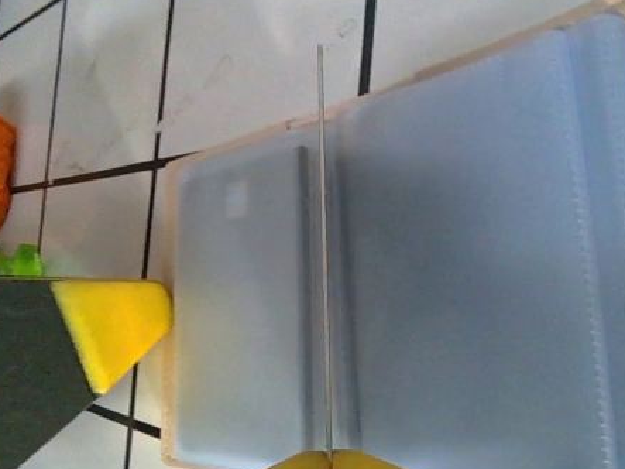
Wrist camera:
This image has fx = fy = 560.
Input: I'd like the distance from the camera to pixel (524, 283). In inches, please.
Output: 4.4 inches.
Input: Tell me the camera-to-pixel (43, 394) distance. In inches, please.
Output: 6.0 inches.
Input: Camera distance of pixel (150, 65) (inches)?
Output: 9.2 inches.
